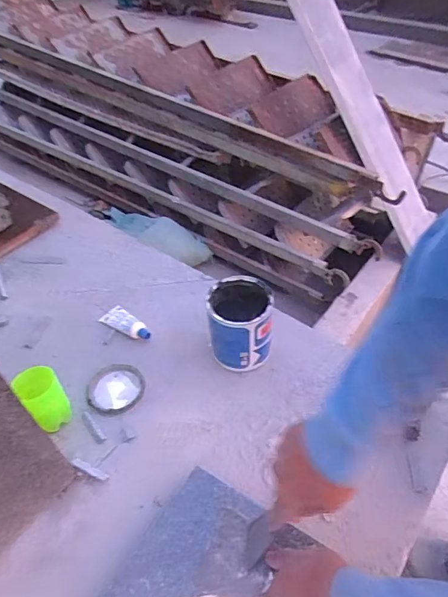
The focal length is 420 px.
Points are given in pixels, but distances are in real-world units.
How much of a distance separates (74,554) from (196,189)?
1669mm

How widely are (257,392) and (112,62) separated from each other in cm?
204.4

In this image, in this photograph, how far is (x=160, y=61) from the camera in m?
2.12

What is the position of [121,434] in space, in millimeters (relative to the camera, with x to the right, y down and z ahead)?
(-151, 203, 626)

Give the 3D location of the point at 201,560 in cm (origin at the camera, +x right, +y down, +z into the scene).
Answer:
(-2.6, 31.0, 48.8)

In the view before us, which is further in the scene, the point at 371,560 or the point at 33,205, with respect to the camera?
the point at 33,205

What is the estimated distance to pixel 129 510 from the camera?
55.1 centimetres

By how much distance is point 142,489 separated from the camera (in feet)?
1.87

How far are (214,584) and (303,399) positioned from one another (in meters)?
0.29

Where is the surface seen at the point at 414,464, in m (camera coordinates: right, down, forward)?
(0.261, 0.227, 0.559)

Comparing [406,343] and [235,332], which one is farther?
[235,332]

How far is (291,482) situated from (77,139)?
2.50 m

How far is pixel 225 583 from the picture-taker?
468 mm

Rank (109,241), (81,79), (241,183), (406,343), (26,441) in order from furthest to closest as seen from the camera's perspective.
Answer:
1. (81,79)
2. (241,183)
3. (109,241)
4. (26,441)
5. (406,343)

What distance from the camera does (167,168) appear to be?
2016mm

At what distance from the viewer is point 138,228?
6.823 feet

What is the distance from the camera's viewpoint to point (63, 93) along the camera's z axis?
244.1cm

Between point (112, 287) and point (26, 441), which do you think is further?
point (112, 287)

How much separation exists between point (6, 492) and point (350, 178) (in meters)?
1.32

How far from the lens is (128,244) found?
96.3 cm

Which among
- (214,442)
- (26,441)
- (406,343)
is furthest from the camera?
(214,442)

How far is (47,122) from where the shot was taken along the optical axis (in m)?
2.61

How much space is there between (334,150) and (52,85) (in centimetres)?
183.3
